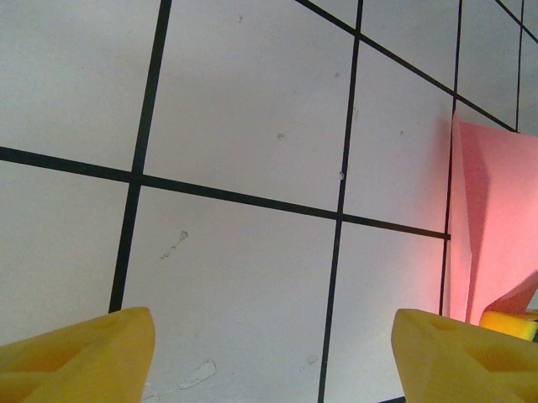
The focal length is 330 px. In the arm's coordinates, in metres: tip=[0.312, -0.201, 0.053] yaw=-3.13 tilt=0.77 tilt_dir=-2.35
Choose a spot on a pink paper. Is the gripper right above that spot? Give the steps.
Pink paper: at (493, 201)
Spot straight below the gripper: (207, 295)
Gap right in the image: about 0.221 m
Gap up in the image: about 0.043 m
Image right, in the arm's axes = (cos(yaw), sin(yaw)) = (cos(-3.13), sin(-3.13)) = (-1.000, -0.012)
Image up, in the arm's axes = (-sin(yaw), cos(yaw)) = (0.012, -1.000)
Move = gap right * image right + gap up * image up = 0.221 * (-1.000, -0.012) + 0.043 * (0.012, -1.000) = (-0.220, -0.046) m
New position = tip + move = (0.312, -0.201) + (-0.220, -0.046) = (0.092, -0.247) m
Distance to move = sqrt((-0.220)^2 + (-0.046)^2) = 0.225 m
Lined up (within 0.02 m)? 0.225 >= 0.02, so no
